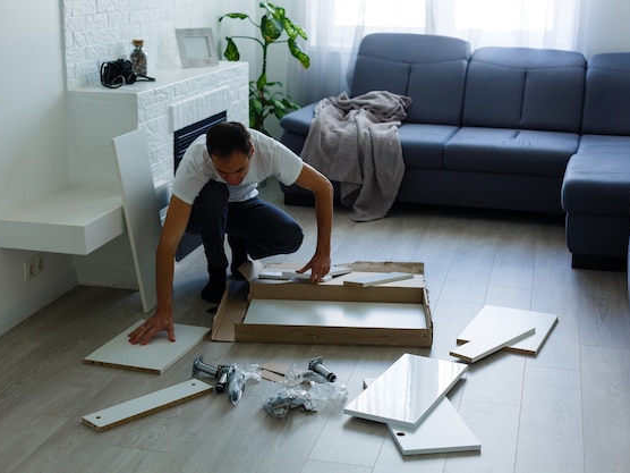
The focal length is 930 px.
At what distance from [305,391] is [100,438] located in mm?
672

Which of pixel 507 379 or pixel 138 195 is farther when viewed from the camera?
pixel 138 195

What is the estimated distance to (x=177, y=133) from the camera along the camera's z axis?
14.0 feet

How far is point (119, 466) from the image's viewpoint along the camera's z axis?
2617mm

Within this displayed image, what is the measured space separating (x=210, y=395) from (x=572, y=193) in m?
2.08

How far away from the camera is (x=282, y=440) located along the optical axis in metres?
2.77

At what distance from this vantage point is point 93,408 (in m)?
2.96

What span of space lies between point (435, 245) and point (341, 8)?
2.07 meters

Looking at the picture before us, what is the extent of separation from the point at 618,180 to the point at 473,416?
1.79m

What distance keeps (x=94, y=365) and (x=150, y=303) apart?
1.93 feet

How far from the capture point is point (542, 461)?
105 inches

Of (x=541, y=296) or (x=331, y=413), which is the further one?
(x=541, y=296)

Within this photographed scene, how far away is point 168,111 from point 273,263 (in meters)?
0.82

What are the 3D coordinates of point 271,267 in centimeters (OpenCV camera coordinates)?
(-19, 13, 399)

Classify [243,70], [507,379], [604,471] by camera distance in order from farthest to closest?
[243,70] > [507,379] > [604,471]

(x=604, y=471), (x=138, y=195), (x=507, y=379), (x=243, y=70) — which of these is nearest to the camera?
(x=604, y=471)

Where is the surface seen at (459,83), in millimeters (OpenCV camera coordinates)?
(879, -931, 5638)

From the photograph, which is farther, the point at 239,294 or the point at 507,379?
the point at 239,294

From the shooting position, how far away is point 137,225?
12.3 ft

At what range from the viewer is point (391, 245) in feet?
15.5

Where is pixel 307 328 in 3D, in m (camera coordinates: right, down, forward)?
(-0.03, 0.34, 3.45)

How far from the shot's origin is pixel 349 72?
602cm

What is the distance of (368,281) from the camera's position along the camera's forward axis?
370 centimetres
